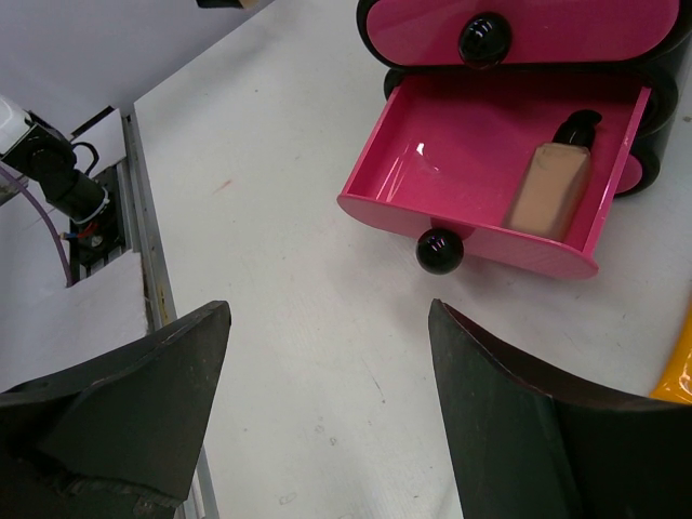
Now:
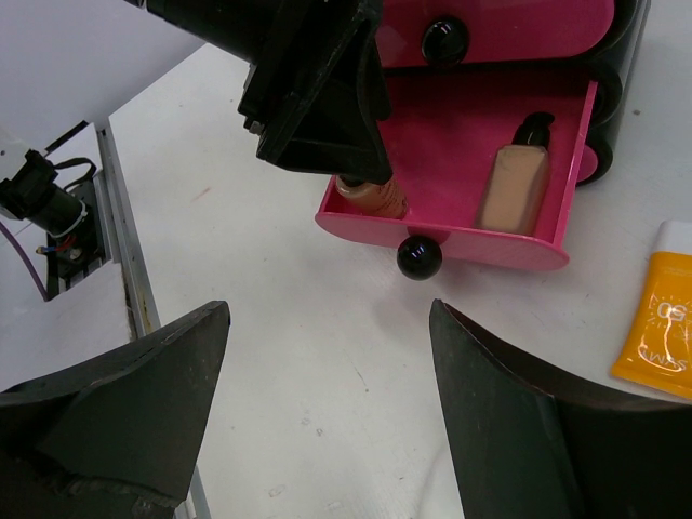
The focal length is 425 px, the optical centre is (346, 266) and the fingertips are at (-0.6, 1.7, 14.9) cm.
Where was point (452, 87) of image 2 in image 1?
[488, 86]
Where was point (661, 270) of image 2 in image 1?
out of view
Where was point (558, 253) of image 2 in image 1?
[587, 262]
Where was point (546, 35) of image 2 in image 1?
[597, 37]
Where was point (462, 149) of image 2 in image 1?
[496, 147]
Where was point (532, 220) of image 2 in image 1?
[565, 225]
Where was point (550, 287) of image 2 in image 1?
[584, 303]
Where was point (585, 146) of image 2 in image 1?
[629, 155]
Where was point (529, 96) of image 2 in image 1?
[574, 98]
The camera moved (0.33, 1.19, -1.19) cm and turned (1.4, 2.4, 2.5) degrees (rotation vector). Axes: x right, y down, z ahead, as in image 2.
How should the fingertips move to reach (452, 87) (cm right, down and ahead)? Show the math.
Match in image 1: (488, 86)
Lens distortion: small
Corrected for the turn = (488, 86) rotated by (-1.4, -2.4, -2.5) degrees = (460, 95)
Disparity in x = 460 - 452 = 8 px, too small to triangulate
Estimated depth: about 34.1 cm
Right of the camera: about 8.6 cm
Down from the camera: about -14.5 cm
From the fingertips = (right, down, depth) - fingertips = (8.6, -14.5, 34.1) - (-0.6, 1.7, 14.9) = (9.2, -16.2, 19.2) cm
Between the fingers? no
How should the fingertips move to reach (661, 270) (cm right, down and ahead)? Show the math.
Match in image 1: out of view, so can't triangulate
Estimated depth: about 27.4 cm
Right of the camera: about 20.6 cm
Down from the camera: about 0.3 cm
From the fingertips = (right, down, depth) - fingertips = (20.6, 0.3, 27.4) - (-0.6, 1.7, 14.9) = (21.2, -1.4, 12.5) cm
Between the fingers? no
